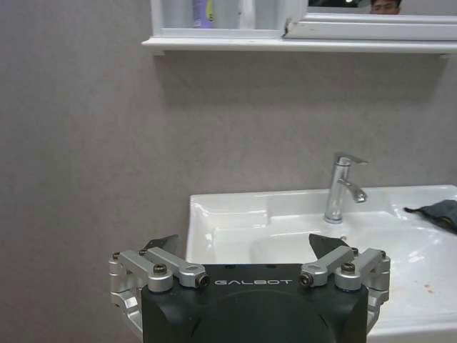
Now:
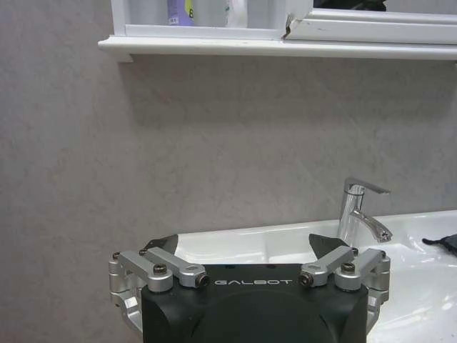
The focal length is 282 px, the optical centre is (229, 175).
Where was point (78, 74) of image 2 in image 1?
[123, 65]
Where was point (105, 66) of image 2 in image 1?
[143, 59]
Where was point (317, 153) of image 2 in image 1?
[314, 131]
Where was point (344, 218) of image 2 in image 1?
[333, 186]
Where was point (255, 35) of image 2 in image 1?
[261, 35]
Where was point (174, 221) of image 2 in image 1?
[194, 184]
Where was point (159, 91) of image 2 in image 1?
[185, 79]
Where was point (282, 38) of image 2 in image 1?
[282, 37]
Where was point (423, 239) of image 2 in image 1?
[404, 208]
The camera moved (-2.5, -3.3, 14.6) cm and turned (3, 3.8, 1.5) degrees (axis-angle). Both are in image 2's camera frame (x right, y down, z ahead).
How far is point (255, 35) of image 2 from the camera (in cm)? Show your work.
In image 1: (261, 35)
Lens distortion: small
Corrected for the turn = (261, 35) rotated by (-3, -3.8, -1.5) degrees = (238, 53)
Disparity in y = 53 − 35 = 18 px
Pixels from centre = 53 − 175 = -122 px
Depth = (focal length × move down − pixels from centre × move ahead) / disparity = (282 × (-3.3) − (-122) × 14.6) / 18 = (-930.6 − (-1781.2)) / 18 = 850.6 / 18 = 47.3 cm
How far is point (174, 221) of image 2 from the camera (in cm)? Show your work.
In image 1: (194, 184)
Lens distortion: small
Corrected for the turn = (194, 184) rotated by (-3, -3.8, -1.5) degrees = (175, 200)
Disparity in y = 200 − 221 = -21 px
Pixels from centre = 200 − 175 = 25 px
Depth = (focal length × move down − pixels from centre × move ahead) / disparity = (282 × (-3.3) − 25 × 14.6) / (-21) = (-930.6 − 365) / (-21) = -1295.6 / (-21) = 61.7 cm
